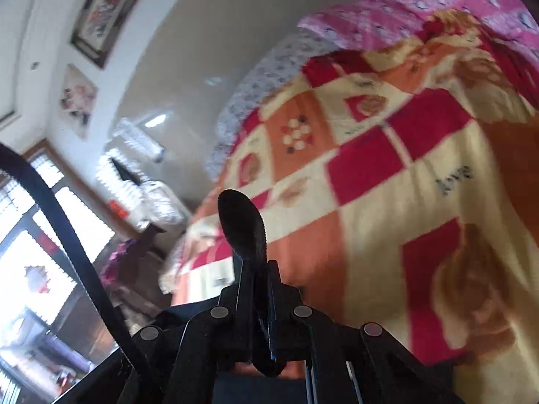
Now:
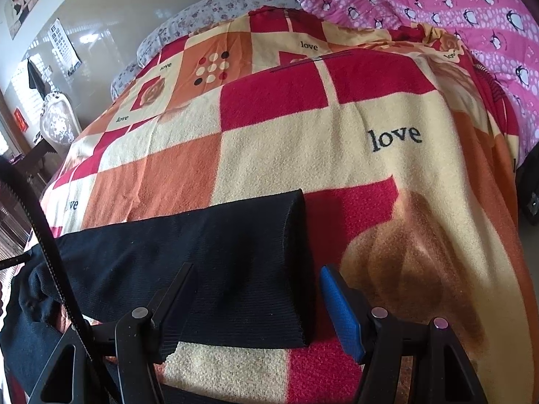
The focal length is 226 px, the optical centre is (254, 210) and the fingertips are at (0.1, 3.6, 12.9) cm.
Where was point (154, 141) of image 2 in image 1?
[288, 223]
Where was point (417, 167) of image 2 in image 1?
[471, 201]
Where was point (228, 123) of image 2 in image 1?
[343, 198]
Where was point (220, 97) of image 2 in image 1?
[328, 178]
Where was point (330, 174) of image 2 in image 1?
[420, 224]
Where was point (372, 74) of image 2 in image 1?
[427, 125]
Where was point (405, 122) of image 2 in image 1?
[457, 163]
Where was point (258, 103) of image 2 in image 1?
[358, 177]
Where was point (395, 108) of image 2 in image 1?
[449, 152]
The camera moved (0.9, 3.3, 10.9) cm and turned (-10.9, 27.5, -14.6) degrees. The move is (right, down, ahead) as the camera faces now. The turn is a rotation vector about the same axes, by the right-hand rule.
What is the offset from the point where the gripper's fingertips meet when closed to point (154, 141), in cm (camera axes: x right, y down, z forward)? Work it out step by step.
Match in image 1: (288, 223)
Lens distortion: too large to triangulate
Depth ≈ 28.6 cm
Right of the camera ≈ -14.2 cm
Down from the camera ≈ -9.7 cm
Offset = (right, down, depth) - fingertips = (-14.2, -9.7, 28.6) - (0.1, 3.6, 12.9) = (-14.3, -13.3, 15.7) cm
Between the fingers? no
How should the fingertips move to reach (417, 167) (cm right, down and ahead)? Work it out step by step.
Match in image 1: (471, 201)
Lens distortion: too large to triangulate
Depth ≈ 14.1 cm
Right of the camera ≈ 12.8 cm
Down from the camera ≈ -3.4 cm
Offset = (right, down, depth) - fingertips = (12.8, -3.4, 14.1) - (0.1, 3.6, 12.9) = (12.7, -7.0, 1.2) cm
Between the fingers? no
